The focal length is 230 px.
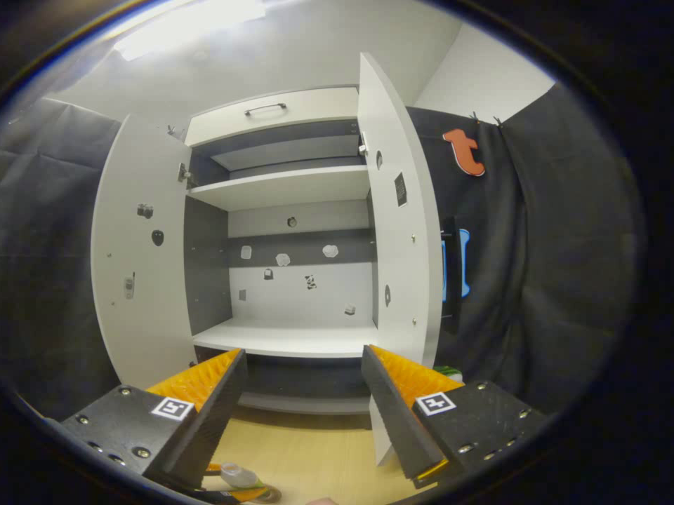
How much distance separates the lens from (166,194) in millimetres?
395

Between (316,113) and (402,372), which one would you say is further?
(316,113)

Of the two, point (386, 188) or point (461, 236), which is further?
point (461, 236)

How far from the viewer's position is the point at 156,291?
357 mm

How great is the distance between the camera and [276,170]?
0.747 m

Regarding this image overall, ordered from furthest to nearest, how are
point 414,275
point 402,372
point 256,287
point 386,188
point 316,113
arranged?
point 256,287 → point 316,113 → point 386,188 → point 414,275 → point 402,372

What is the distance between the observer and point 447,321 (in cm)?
80.6

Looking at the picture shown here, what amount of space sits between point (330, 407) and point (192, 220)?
76.2 cm

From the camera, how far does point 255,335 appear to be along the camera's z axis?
0.581 m

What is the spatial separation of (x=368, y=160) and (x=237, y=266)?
0.599m

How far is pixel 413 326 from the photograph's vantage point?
23.7 cm

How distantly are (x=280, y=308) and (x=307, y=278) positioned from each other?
0.156 m

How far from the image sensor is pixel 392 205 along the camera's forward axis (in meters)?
0.313

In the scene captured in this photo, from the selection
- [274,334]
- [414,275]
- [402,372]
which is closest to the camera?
[402,372]

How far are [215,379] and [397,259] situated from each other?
27.7 centimetres

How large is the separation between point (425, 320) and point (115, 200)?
0.512m

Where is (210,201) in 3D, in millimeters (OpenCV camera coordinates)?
(-384, -183, 596)

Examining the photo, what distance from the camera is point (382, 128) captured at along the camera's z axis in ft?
0.923

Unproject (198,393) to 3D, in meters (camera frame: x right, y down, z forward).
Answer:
(-0.063, 0.078, 0.072)

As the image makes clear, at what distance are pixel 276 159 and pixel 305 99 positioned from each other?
27.6 centimetres

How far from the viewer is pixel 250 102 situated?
48.0 cm

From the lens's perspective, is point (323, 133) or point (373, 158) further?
point (323, 133)

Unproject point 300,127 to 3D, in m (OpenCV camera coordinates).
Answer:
(-0.081, -0.369, 0.493)
